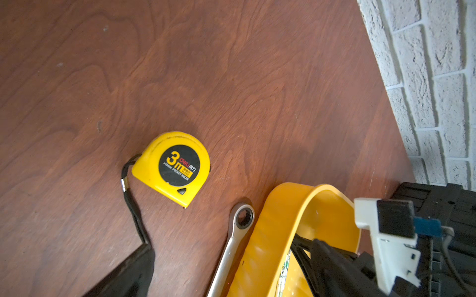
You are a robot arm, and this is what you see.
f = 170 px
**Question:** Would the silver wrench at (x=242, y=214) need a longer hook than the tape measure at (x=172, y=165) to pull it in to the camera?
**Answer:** yes

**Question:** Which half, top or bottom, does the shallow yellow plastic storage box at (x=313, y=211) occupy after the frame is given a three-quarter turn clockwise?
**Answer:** top

